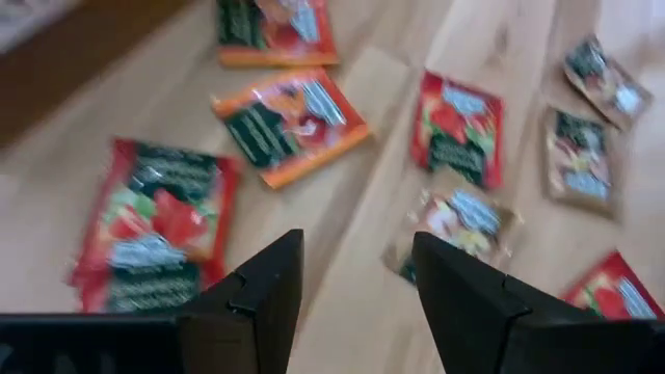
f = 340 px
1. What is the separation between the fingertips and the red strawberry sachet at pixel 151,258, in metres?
~0.113 metres.
